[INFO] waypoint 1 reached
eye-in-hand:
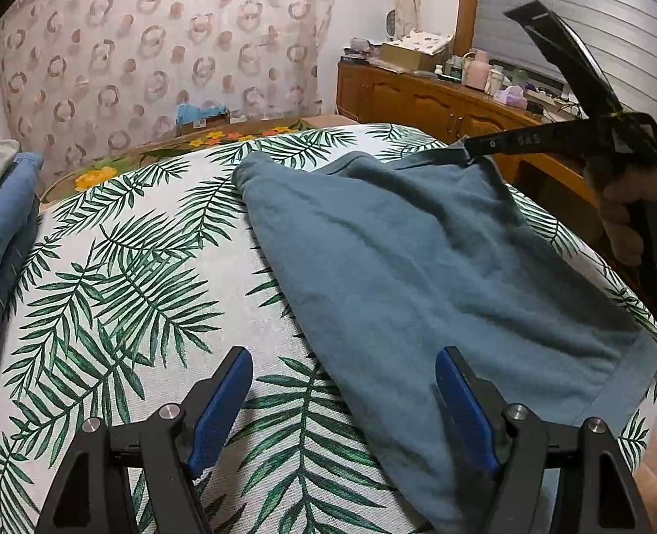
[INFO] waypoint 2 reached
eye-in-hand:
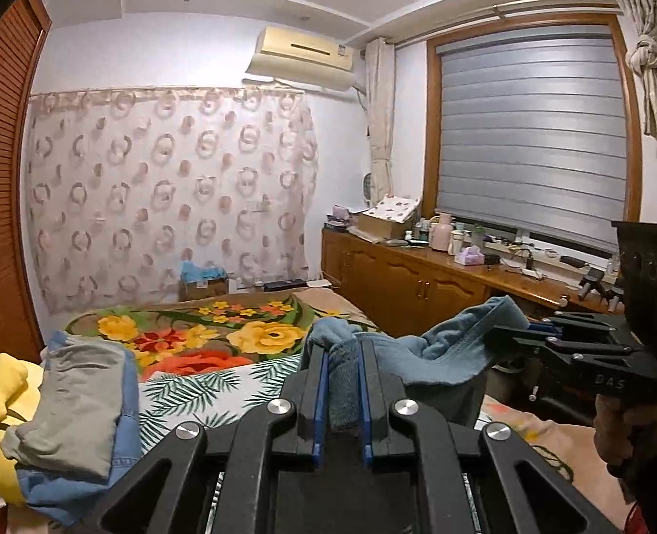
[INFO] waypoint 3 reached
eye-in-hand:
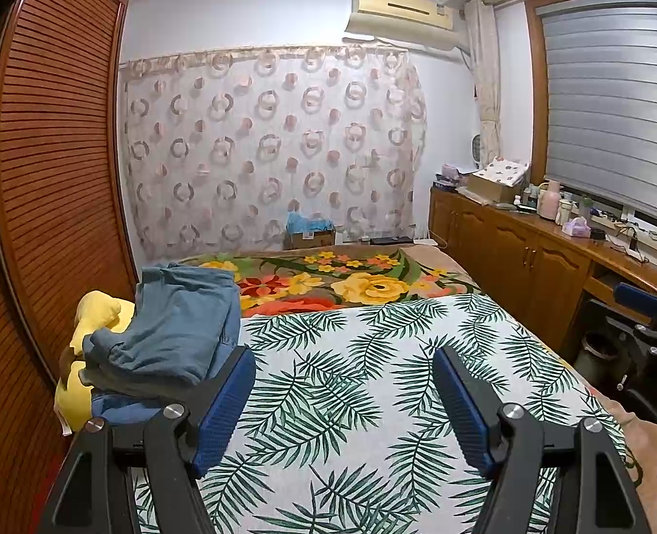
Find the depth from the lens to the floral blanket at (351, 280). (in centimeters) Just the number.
125.8
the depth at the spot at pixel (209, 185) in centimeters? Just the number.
189.0
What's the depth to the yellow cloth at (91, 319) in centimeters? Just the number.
50.9
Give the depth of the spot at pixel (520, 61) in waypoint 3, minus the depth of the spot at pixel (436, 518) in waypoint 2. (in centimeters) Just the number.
134.2
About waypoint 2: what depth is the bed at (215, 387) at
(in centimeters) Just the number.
44.5
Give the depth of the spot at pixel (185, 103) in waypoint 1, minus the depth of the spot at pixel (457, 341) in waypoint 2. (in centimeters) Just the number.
131.0
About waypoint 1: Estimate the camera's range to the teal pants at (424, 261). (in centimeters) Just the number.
16.1
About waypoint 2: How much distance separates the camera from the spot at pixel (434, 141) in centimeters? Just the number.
187.8
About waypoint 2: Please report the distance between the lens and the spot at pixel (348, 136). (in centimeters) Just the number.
228.1
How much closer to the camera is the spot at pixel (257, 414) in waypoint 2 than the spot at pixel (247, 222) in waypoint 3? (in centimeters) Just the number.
197.6
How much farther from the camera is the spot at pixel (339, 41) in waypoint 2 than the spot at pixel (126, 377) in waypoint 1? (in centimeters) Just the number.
187.8
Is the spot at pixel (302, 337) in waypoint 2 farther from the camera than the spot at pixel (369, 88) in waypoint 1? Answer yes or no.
no
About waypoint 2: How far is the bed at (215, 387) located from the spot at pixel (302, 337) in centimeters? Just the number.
72.2
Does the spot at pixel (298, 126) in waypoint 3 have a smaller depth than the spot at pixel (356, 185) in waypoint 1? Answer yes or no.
no
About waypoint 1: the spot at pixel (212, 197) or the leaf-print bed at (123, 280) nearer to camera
leaf-print bed at (123, 280)
